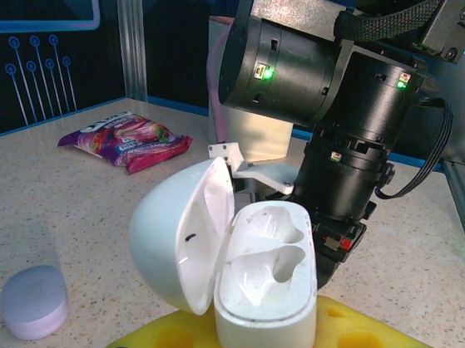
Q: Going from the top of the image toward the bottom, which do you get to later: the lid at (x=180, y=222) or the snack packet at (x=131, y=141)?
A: the lid
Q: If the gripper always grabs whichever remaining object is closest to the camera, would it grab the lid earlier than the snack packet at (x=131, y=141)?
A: yes
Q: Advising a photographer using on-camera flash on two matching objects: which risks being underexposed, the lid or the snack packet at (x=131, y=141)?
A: the snack packet
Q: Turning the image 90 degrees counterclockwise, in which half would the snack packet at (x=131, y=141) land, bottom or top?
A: bottom
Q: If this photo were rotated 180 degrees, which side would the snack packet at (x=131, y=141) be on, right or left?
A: right
